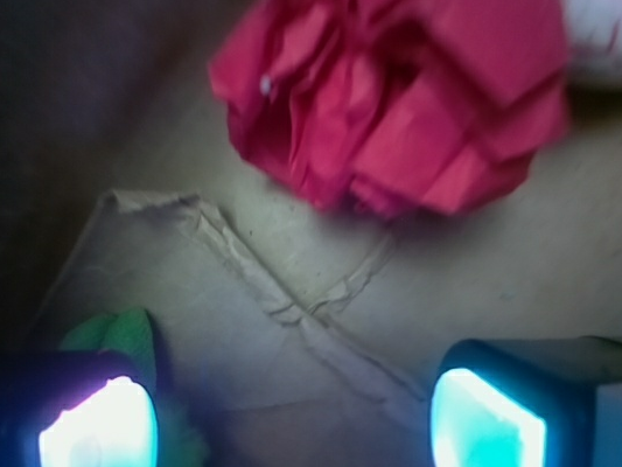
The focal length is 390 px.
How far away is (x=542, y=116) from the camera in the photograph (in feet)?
0.197

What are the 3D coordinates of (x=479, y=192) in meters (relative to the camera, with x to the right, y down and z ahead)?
(0.029, -0.007, 0.067)

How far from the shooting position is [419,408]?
0.105 m

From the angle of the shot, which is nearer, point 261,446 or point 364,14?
point 364,14

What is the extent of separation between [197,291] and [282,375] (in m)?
0.036

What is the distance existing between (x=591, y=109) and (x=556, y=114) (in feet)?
0.206

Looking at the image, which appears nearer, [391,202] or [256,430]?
[391,202]

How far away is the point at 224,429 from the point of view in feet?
0.357

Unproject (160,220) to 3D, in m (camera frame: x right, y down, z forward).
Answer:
(-0.047, -0.004, 0.117)

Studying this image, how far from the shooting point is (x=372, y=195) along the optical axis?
7.0cm

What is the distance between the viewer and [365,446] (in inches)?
4.14

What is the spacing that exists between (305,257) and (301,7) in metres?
0.066

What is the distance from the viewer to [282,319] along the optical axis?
4.38 inches

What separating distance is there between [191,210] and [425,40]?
8.2cm

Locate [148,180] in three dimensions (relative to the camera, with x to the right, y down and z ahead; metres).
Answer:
(-0.053, -0.017, 0.121)

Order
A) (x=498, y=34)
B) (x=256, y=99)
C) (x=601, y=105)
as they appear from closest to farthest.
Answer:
(x=498, y=34) < (x=256, y=99) < (x=601, y=105)

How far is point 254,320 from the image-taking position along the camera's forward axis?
0.367ft

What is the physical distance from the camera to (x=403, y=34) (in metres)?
0.058

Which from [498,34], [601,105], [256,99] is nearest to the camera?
[498,34]

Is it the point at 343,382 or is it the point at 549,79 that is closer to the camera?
the point at 549,79

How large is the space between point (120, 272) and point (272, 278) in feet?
0.163

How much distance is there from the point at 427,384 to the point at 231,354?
0.184 feet

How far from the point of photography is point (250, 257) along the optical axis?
11.4 centimetres
